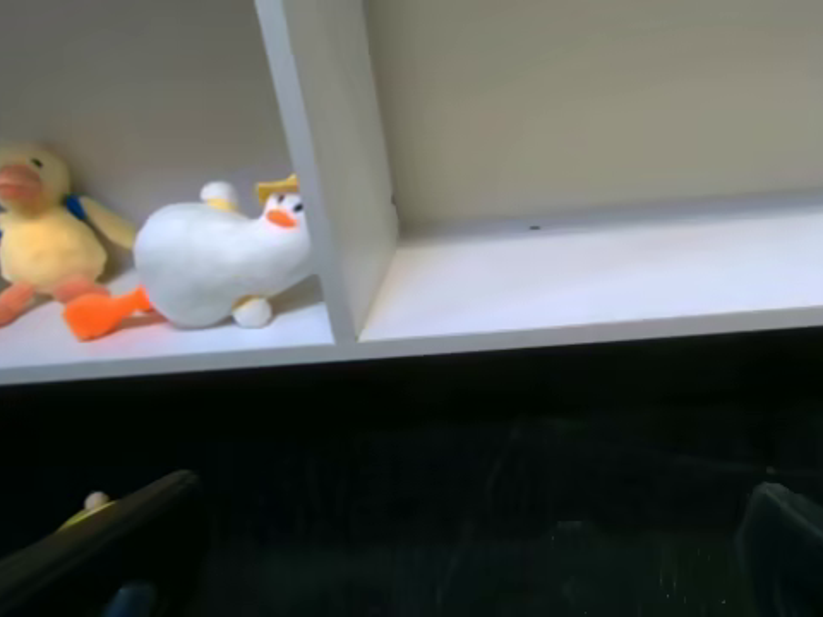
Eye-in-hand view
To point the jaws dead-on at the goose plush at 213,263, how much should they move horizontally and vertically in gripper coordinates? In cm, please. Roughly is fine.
left 16 cm, down 6 cm
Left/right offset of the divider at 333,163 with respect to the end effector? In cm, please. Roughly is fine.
left 8 cm
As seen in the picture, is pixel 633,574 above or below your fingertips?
below
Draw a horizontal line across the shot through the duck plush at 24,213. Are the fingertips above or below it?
below
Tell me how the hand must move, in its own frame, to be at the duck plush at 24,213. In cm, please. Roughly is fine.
left 33 cm, down 5 cm, forward 30 cm
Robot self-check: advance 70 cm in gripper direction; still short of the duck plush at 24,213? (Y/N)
N
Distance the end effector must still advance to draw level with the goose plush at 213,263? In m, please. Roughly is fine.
0.23 m
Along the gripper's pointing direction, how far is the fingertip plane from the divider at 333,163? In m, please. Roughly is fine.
0.23 m
